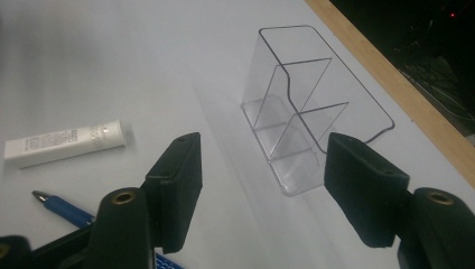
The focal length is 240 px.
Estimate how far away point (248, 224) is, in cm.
21.8
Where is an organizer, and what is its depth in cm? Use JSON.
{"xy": [307, 100], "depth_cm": 25.2}
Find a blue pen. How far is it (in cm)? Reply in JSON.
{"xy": [74, 215], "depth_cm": 18.8}
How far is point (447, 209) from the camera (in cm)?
6.0
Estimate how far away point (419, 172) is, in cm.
28.5
